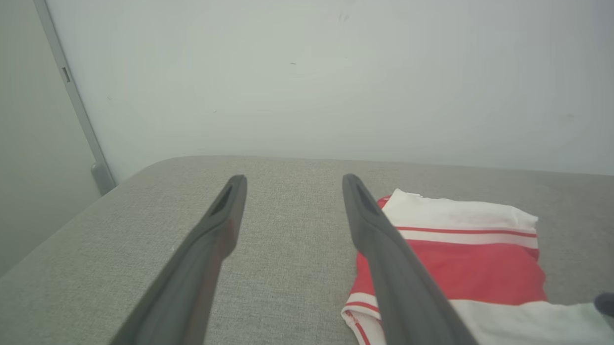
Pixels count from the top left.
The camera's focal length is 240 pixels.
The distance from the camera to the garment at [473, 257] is 21.3 centimeters.
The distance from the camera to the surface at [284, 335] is 19.5 centimeters.
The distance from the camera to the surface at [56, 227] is 60.4 centimeters.
